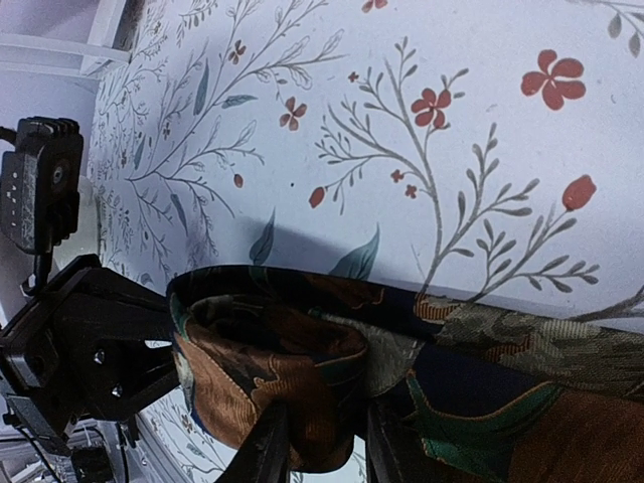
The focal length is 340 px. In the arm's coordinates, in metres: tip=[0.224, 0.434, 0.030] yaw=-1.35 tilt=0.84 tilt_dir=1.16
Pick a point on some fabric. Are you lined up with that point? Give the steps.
Fabric: at (265, 336)
Where the gripper would land if lowered straight down: (328, 414)
Gap right in the picture ≈ -0.022 m
Gap up in the picture ≈ 0.021 m
Picture right, in the arm's axes = (cos(yaw), sin(yaw)) = (cos(-1.35), sin(-1.35)) = (0.219, -0.976)
Picture up, in the arm's axes = (-sin(yaw), cos(yaw)) = (0.976, 0.219)
Move = gap right × picture right + gap up × picture up = -0.022 × (0.219, -0.976) + 0.021 × (0.976, 0.219) = (0.016, 0.026) m
New position = tip + move = (0.224, 0.434) + (0.016, 0.026) = (0.240, 0.460) m
Length of the move = √(0.016² + 0.026²) = 0.031 m
Lined up (within 0.02 m)? 0.031 ≥ 0.02, so no
